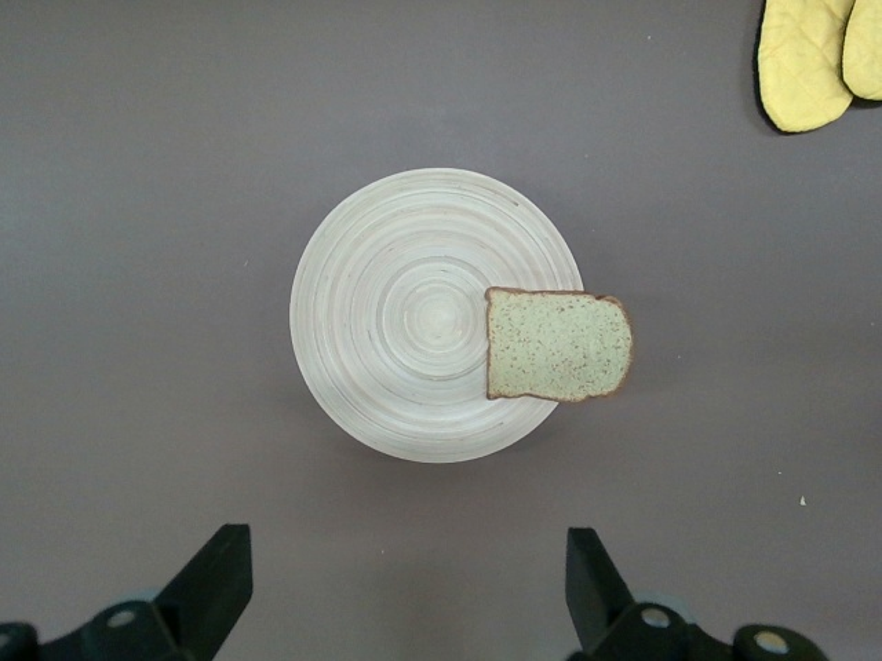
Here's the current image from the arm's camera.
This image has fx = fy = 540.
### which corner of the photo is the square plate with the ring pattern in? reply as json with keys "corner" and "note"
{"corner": null, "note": "the plate with the ring pattern is round, not square, and it's near the middle of the photo rather than in a corner"}

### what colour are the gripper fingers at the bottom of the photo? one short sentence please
the gripper fingers are black.

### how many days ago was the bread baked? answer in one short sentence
i can't tell from the photo when the bread was baked.

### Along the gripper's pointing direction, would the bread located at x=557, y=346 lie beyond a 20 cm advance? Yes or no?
Yes

